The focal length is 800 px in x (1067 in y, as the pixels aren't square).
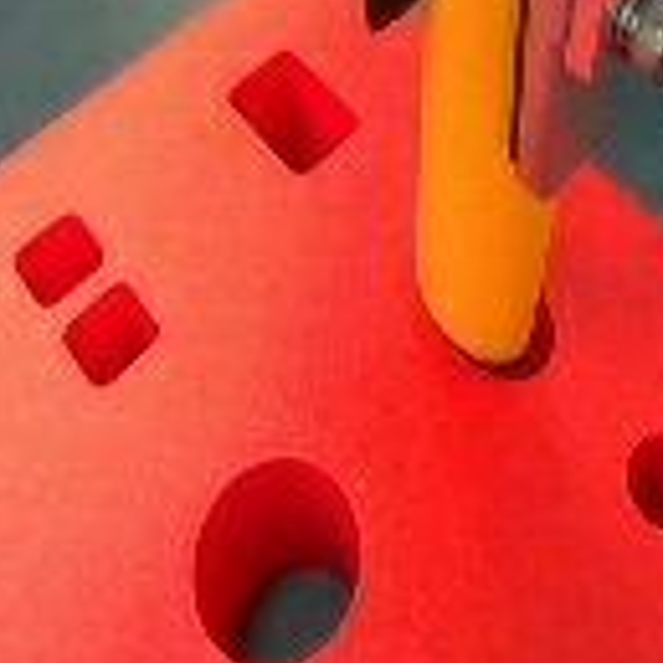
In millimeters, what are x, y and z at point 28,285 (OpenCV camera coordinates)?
(-79, -10, 222)

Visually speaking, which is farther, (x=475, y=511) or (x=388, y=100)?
(x=388, y=100)

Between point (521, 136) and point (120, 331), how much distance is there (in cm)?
12.6

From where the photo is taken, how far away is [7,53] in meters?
0.328

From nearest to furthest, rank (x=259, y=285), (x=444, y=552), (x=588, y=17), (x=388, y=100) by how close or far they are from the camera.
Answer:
(x=588, y=17)
(x=444, y=552)
(x=259, y=285)
(x=388, y=100)

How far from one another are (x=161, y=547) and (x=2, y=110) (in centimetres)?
18.5

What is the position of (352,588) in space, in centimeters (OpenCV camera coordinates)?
(0.6, 5.1, 22.0)

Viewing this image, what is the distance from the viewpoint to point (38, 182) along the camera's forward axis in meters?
0.230

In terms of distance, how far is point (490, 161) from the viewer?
0.494 feet

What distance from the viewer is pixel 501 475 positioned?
0.183 m

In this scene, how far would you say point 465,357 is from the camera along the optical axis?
197 mm

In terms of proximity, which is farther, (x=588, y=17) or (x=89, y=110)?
(x=89, y=110)

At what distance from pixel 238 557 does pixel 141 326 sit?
0.051 meters

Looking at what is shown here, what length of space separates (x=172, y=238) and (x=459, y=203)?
3.48 inches

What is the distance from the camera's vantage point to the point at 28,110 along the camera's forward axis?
1.028ft

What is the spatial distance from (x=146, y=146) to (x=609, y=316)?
0.133 metres

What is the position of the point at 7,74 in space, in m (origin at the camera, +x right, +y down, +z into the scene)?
(-0.125, -0.076, 0.323)

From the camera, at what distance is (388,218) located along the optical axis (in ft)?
0.709

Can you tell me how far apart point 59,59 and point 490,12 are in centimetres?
24.0

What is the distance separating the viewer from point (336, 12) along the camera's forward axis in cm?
25.1

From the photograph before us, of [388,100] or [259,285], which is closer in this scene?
[259,285]

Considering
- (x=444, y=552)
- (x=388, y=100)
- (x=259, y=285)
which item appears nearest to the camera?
(x=444, y=552)

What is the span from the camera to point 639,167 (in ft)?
0.918
